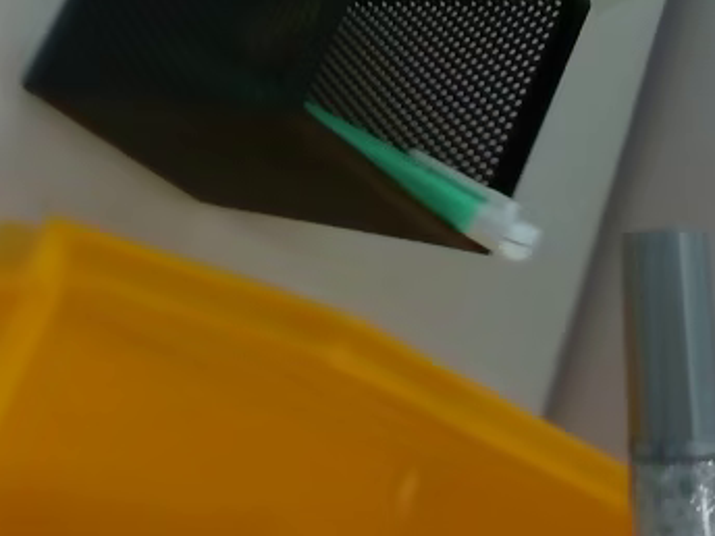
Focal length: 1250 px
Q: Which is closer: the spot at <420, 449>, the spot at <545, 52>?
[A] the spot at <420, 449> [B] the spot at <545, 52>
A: [B] the spot at <545, 52>
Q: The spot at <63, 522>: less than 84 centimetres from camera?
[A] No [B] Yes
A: [B] Yes
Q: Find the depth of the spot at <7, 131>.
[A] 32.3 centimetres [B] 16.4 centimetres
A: [A] 32.3 centimetres
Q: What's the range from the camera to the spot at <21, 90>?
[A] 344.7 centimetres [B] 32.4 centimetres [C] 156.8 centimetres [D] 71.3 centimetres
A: [B] 32.4 centimetres
